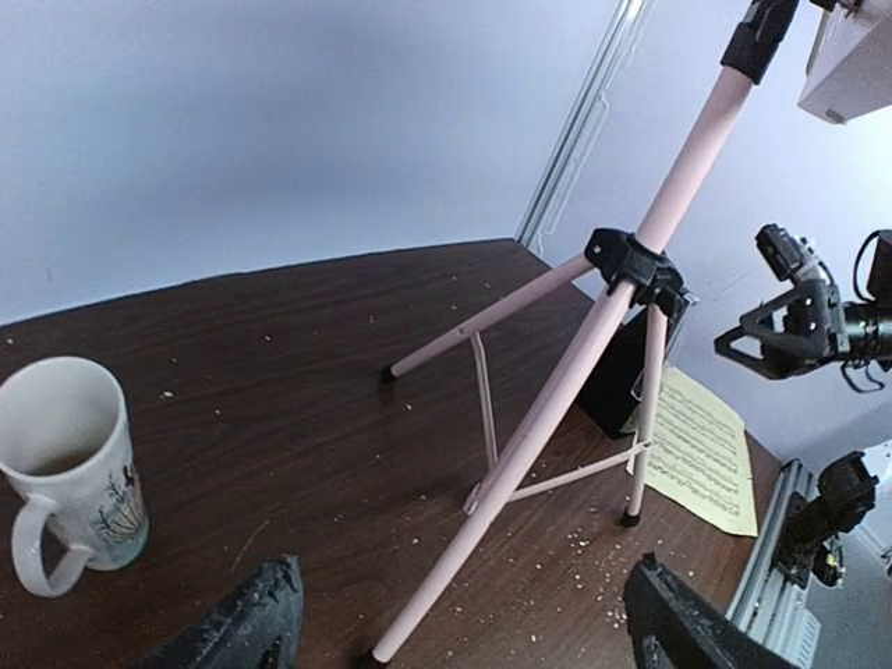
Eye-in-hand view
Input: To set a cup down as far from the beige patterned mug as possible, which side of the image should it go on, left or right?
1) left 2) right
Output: 2
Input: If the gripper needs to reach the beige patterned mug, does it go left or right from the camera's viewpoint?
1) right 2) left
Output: 2
